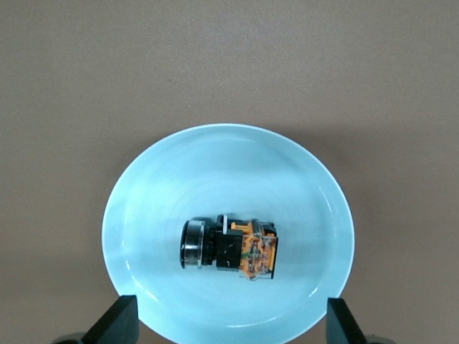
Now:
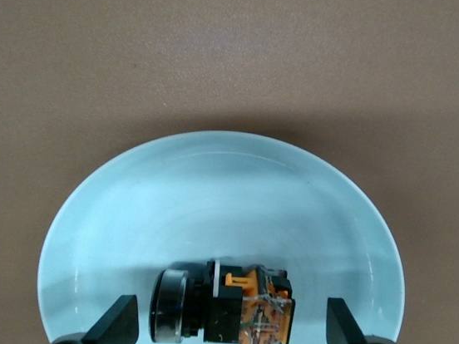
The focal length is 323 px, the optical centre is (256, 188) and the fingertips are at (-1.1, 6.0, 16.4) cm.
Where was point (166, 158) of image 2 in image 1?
[190, 143]
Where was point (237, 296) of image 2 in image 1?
[239, 234]
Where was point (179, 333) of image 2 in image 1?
[200, 261]
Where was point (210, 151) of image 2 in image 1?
[221, 138]
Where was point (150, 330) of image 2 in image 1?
[181, 260]
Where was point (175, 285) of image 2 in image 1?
[197, 230]
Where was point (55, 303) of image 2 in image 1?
[112, 243]
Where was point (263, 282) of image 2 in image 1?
[256, 228]
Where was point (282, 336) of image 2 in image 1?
[269, 263]
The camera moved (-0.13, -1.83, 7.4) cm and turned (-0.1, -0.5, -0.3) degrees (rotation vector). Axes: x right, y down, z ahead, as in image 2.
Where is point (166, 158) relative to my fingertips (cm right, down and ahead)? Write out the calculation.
Same point in image 1: (190, 143)
Lens distortion: small
Corrected for the turn = (190, 143) rotated by (0.1, 0.5, 0.3) degrees = (193, 142)
Parallax in x = 193 − 166 = 27 px
Pixels from centre = 193 − 256 = -63 px
Depth = (focal length × move right − pixels from centre × move ahead) / parallax = (323 × (-0.13) − (-63) × 7.4) / 27 = (-41.99 − (-466.2)) / 27 = 424.21 / 27 = 15.7 cm
Right of the camera = (x − centre x) × depth / focal length = (166 − 256) × 15.7 / 323 = -4.4 cm
Down from the camera = (y − centre y) × depth / focal length = (158 − 188) × 15.7 / 323 = -1.5 cm
Offset = (right, down, depth) − fingertips = (-4.4, -1.5, 15.7) − (-1.1, 6.0, 16.4) = (-3.3, -7.5, -0.7) cm
Between the fingers? no
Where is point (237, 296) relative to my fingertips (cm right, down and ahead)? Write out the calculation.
Same point in image 1: (239, 234)
Lens distortion: small
Corrected for the turn = (239, 234) rotated by (0.1, 0.5, 0.3) degrees = (242, 233)
Parallax in y = 233 − 296 = -63 px
Pixels from centre = 233 − 188 = 45 px
Depth = (focal length × move down − pixels from centre × move ahead) / parallax = (323 × (-1.83) − 45 × 7.4) / (-63) = (-591.09 − 333) / (-63) = -924.09 / (-63) = 14.7 cm
Right of the camera = (x − centre x) × depth / focal length = (237 − 256) × 14.7 / 323 = -0.9 cm
Down from the camera = (y − centre y) × depth / focal length = (296 − 188) × 14.7 / 323 = 4.9 cm
Offset = (right, down, depth) − fingertips = (-0.9, 4.9, 14.7) − (-1.1, 6.0, 16.4) = (0.2, -1.1, -1.7) cm
Between the fingers? maybe
